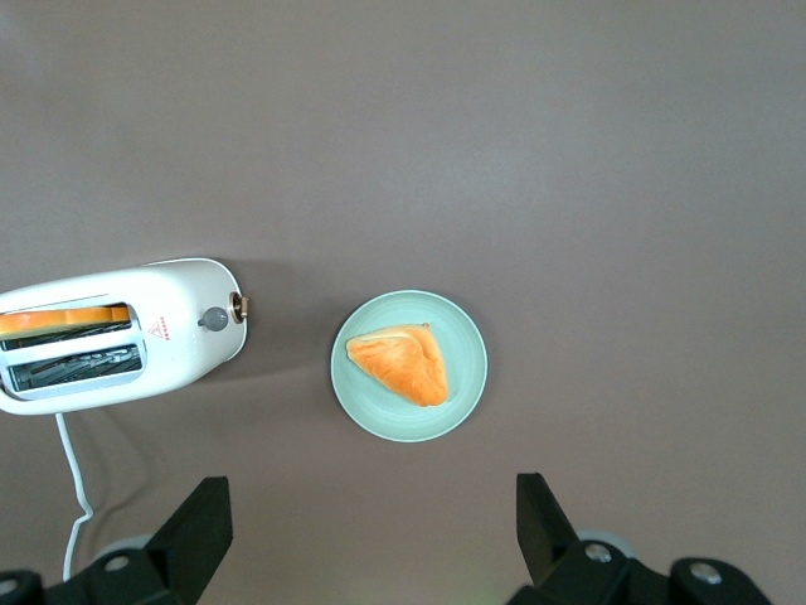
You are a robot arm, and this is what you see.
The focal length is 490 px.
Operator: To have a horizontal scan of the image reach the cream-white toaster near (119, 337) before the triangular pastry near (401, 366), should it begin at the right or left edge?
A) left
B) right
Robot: A) left
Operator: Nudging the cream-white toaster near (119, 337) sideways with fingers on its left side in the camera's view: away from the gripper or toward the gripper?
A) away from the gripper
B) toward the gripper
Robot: B) toward the gripper
